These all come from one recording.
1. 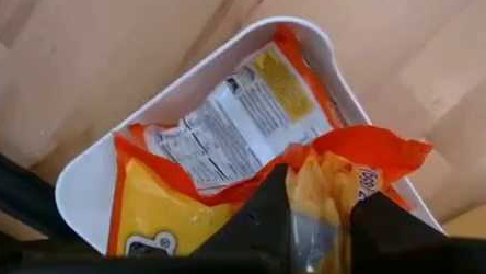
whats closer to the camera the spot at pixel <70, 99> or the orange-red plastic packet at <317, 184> the orange-red plastic packet at <317, 184>
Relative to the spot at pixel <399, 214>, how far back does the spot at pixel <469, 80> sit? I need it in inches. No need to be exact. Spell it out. six inches
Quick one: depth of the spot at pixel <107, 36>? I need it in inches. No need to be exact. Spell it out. eight inches
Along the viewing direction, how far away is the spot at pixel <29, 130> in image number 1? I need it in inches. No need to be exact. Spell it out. nine inches
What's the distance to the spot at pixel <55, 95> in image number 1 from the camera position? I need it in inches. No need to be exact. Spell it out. eight inches
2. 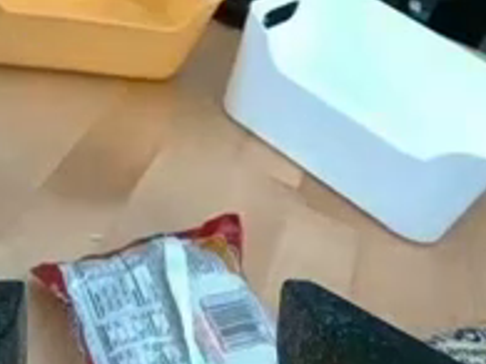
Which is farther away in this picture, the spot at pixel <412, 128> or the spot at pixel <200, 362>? the spot at pixel <412, 128>
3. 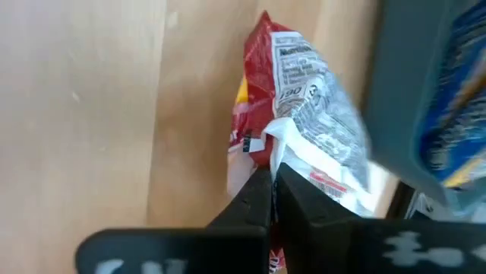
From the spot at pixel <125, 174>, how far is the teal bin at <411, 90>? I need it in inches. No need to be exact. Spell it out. seven inches
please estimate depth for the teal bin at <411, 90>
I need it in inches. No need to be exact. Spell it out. seven inches
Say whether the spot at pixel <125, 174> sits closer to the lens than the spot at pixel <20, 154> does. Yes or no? no
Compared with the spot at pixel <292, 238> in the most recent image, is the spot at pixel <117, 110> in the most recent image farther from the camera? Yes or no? yes
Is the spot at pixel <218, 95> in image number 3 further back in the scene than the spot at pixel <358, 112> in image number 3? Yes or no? no
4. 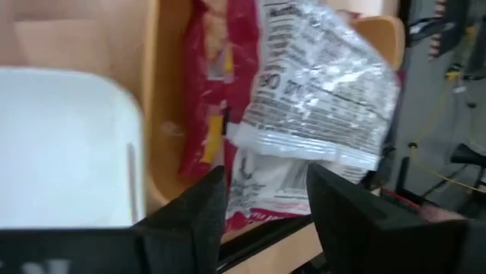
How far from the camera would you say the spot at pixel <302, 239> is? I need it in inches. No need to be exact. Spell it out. fifteen inches
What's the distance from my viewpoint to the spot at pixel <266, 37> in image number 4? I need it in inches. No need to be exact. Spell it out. five inches
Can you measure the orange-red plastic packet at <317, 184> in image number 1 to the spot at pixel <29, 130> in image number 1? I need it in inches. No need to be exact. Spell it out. eight inches
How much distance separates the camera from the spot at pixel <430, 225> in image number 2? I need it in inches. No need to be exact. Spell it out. twenty-two inches
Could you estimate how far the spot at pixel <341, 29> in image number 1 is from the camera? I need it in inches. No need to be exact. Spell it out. eight inches
